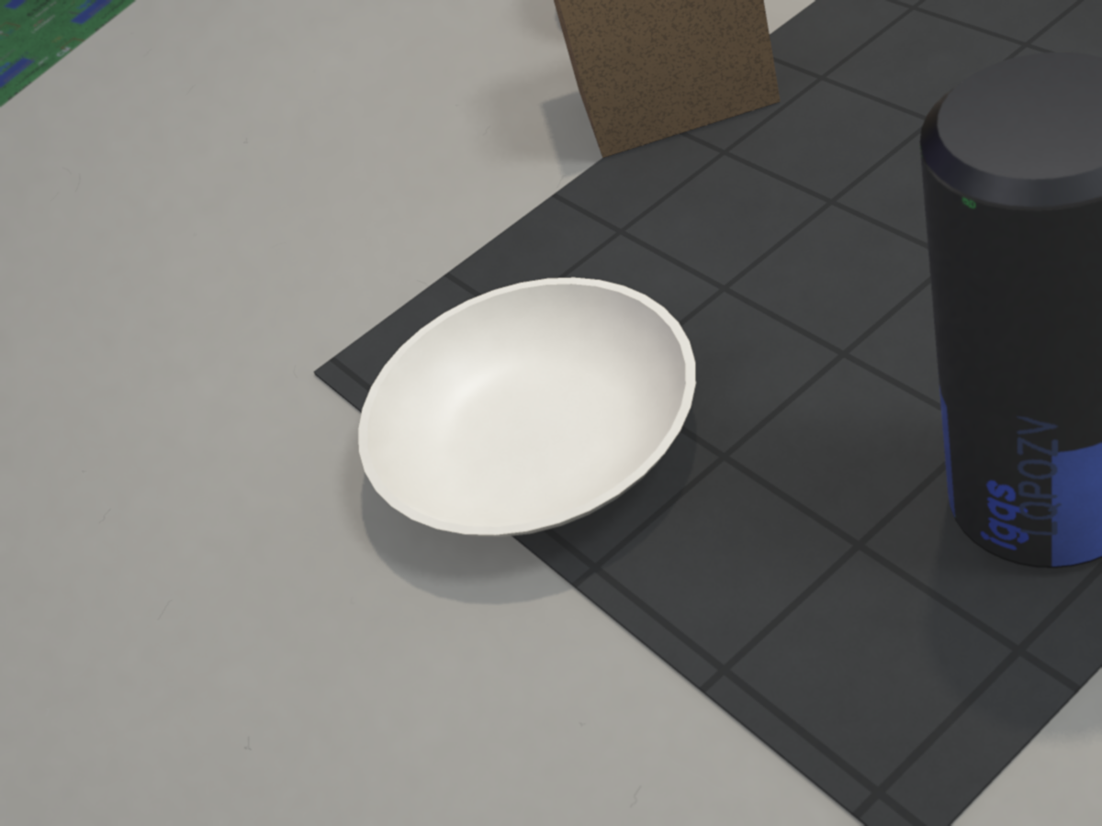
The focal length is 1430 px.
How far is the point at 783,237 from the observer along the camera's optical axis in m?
0.507

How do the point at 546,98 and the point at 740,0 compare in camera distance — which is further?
the point at 546,98

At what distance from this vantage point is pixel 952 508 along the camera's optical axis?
40.0 centimetres

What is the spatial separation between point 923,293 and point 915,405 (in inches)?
1.97

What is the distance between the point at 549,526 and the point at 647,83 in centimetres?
20.9

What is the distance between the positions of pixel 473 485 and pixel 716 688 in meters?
0.111

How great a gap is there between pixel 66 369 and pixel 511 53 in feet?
0.782

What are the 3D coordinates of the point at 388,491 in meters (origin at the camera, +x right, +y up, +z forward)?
(-0.050, -0.024, 0.439)

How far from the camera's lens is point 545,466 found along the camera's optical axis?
454 mm

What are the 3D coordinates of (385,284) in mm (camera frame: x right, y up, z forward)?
(-64, 49, 548)

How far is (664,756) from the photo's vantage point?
0.380m

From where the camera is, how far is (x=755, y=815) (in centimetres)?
36.2

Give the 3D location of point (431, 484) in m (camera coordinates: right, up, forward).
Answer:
(-0.038, -0.023, 0.457)

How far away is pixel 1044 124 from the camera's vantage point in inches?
12.07

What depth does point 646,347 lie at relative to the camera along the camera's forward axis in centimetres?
46.8

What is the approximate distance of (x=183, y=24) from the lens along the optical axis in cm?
73.9

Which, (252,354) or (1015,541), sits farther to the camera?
(252,354)

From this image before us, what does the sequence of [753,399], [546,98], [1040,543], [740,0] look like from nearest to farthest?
[1040,543]
[753,399]
[740,0]
[546,98]

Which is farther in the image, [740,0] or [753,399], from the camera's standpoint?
[740,0]

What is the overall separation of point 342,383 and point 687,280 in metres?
0.128

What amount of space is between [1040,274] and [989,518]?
92 mm

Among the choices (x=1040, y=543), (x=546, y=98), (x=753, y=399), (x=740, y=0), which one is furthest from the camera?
(x=546, y=98)

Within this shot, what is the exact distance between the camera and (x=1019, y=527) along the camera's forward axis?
374mm
